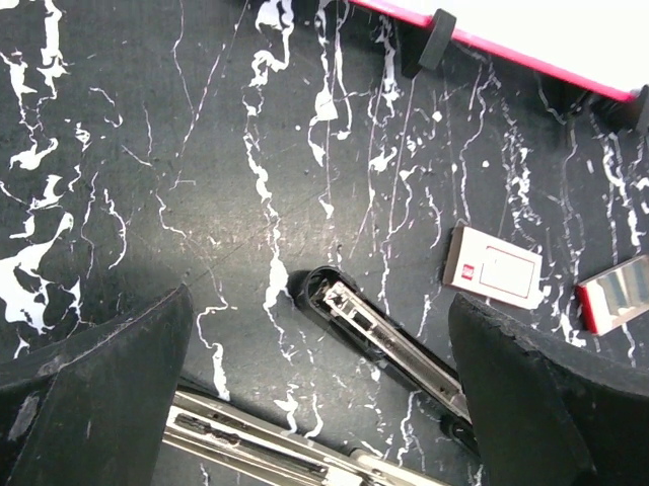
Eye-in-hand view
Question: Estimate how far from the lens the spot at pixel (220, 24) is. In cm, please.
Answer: Looks like 25 cm.

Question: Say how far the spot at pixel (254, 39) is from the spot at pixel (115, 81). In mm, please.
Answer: 80 mm

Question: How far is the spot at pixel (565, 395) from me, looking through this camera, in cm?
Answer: About 8 cm.

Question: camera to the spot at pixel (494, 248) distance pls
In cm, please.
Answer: I'd say 29 cm.

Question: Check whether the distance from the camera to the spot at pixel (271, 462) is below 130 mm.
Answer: no

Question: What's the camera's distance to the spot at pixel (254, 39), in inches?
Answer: Somewhere near 10 in.

